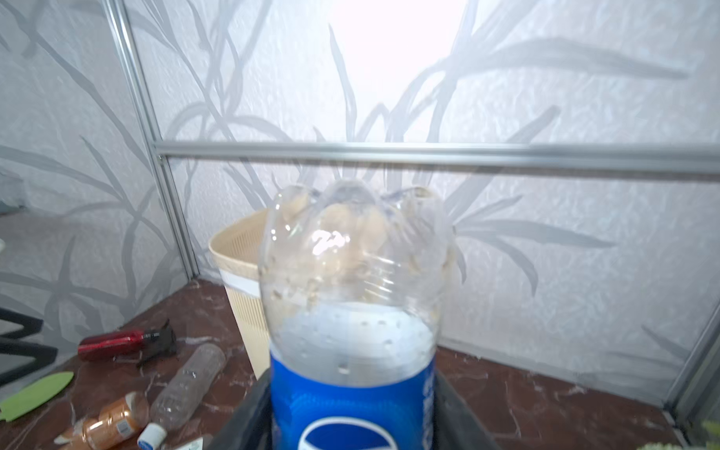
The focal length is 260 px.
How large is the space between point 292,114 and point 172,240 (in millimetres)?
579

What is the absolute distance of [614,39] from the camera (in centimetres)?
37.1

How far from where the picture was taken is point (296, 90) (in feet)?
1.814

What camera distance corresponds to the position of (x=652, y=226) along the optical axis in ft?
1.388

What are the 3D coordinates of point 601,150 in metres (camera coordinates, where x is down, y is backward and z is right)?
(-0.100, -0.403, 0.349)

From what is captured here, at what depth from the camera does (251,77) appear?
1.898 ft

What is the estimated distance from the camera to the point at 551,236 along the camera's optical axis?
47.9 centimetres

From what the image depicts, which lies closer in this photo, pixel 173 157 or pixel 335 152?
pixel 335 152

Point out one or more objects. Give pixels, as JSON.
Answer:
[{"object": "upside-down blue-labelled bottle", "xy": [352, 318]}]

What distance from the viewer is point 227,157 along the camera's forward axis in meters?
0.678

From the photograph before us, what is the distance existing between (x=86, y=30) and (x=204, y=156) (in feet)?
1.127

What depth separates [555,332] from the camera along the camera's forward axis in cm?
53.0

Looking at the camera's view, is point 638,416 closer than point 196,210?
Yes

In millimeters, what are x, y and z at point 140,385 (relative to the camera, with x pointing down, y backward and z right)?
(297, -498, -433)

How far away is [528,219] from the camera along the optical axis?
48.2 centimetres

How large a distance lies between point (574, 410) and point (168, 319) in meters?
0.884

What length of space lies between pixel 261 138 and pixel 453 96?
0.425 m

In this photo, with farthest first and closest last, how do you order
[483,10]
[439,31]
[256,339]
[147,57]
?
[147,57] → [439,31] → [483,10] → [256,339]
